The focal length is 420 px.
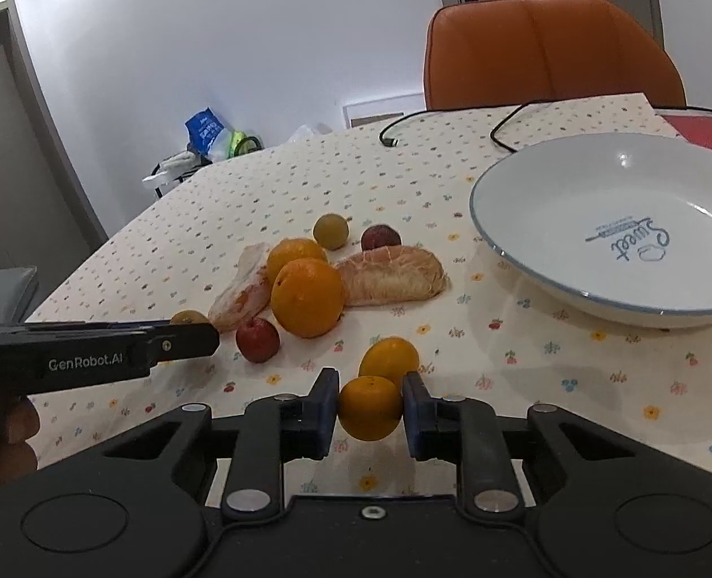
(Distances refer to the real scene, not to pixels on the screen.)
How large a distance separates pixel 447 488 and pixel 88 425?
21.5cm

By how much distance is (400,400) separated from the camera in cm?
12.3

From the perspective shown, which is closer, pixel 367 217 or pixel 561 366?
pixel 561 366

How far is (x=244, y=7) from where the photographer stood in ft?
4.968

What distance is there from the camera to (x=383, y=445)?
0.162 metres

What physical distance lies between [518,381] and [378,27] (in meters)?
1.685

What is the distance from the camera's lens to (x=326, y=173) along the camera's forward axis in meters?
0.435

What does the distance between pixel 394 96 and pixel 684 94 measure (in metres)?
1.291

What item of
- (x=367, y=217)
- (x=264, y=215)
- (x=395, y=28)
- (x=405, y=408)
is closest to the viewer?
(x=405, y=408)

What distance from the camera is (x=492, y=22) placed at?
55.3cm

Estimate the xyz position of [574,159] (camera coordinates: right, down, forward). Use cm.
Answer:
(15.5, -9.2, 26.2)

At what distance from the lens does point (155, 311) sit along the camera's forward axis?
0.305 metres

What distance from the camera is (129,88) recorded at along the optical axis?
1.909 metres

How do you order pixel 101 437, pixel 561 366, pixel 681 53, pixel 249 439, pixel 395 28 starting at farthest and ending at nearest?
pixel 395 28 > pixel 681 53 > pixel 101 437 > pixel 561 366 > pixel 249 439

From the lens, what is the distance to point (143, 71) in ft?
5.986

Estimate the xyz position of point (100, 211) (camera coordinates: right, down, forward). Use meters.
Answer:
(-1.775, -0.523, 2.512)

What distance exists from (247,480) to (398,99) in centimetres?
176.5

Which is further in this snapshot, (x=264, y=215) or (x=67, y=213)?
(x=67, y=213)

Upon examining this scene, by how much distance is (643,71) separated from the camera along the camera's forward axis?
0.509m

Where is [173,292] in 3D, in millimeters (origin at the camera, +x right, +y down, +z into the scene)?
(-149, 4, 322)

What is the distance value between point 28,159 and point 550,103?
110.32 inches

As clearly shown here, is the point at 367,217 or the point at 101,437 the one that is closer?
the point at 101,437

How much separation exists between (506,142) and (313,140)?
29.6cm
